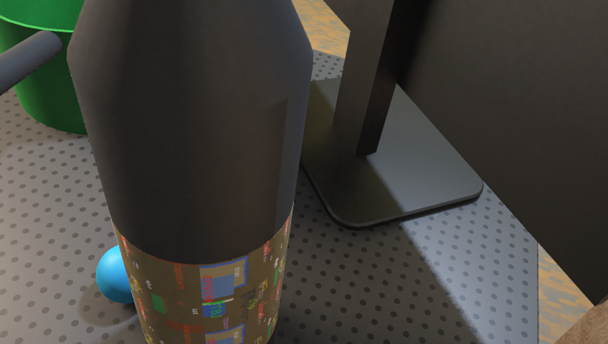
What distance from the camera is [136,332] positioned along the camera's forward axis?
1.089 feet

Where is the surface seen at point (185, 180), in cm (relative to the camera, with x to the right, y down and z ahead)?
(-4.1, 0.3, 16.1)

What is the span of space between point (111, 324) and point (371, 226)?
0.733ft

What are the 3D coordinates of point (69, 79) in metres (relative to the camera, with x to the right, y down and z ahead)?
(-0.211, -0.083, 0.421)

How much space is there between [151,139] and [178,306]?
4.12 inches

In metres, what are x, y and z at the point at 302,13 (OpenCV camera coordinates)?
(-0.009, -0.767, 2.273)

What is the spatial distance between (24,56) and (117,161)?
0.246 meters

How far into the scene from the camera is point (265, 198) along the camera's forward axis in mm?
185

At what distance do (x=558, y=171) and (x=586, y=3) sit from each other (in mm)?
96

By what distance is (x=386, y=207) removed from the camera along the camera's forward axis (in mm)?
430

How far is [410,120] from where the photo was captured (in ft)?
1.733

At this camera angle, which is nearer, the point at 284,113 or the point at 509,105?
the point at 284,113

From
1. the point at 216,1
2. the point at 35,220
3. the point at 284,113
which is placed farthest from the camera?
the point at 35,220

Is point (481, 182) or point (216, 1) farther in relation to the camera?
point (481, 182)

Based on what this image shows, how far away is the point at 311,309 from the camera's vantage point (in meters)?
0.360

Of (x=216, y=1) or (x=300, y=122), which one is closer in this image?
(x=216, y=1)

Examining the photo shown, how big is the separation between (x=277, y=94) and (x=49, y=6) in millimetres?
499

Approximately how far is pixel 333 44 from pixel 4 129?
5.821ft

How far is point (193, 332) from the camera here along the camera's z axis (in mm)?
239

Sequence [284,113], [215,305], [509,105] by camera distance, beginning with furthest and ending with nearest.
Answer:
[509,105] > [215,305] > [284,113]

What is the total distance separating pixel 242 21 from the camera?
141mm

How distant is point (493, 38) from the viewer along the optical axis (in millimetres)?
310

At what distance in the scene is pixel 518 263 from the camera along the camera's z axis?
413 mm
